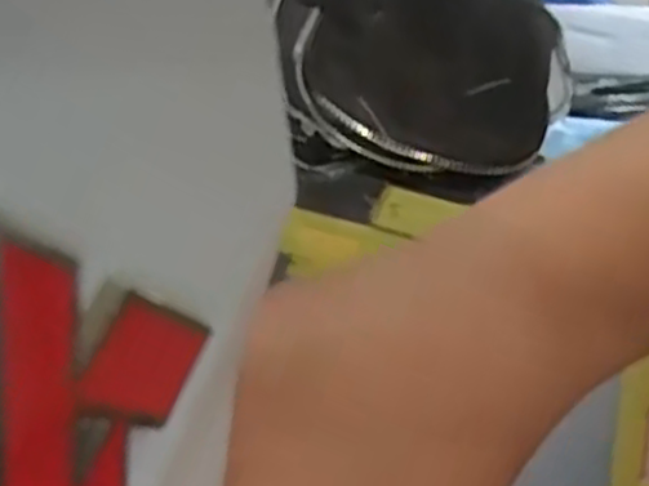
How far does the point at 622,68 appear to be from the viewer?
1.495 feet

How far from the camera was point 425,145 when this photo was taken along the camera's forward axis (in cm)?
36.5

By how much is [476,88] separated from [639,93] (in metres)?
0.110

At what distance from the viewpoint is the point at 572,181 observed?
9.79 inches

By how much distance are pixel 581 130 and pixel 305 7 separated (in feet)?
0.454

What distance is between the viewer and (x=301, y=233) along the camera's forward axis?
0.368m

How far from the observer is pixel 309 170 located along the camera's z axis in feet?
1.296

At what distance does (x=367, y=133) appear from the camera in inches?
14.46

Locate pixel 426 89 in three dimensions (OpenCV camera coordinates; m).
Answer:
(0.041, -0.061, 0.375)

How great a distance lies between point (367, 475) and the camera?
20.1 cm

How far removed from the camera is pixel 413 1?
0.395 meters

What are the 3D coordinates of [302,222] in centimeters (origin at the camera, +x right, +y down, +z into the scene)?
(-0.8, -0.8, 37.0)

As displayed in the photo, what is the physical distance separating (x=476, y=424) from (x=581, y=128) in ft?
0.833

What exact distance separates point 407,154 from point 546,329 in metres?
0.156

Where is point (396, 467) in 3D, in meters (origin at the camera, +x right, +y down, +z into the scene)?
(0.016, 0.049, 0.203)

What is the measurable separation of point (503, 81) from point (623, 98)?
9.1 cm

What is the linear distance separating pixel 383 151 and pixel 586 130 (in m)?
0.118

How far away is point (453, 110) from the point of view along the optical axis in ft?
1.221
